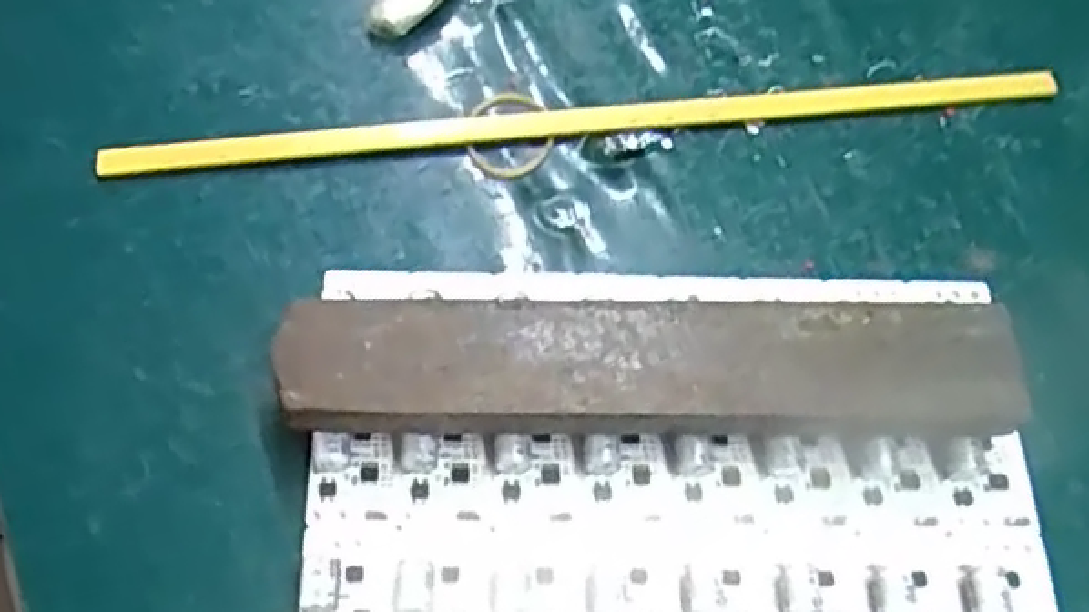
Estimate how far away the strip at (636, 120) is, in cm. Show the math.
Edge pixels: (93, 163), (1053, 84)
True size ≈ 31.6 cm
Size in pixels = sqrt((1053 - 93)^2 + (163 - 84)^2) = 963 px
Focal length ≈ 1040 px
Depth = focal length * true size / size in pixels = 1040 * 31.6 / 963 = 34.1 cm
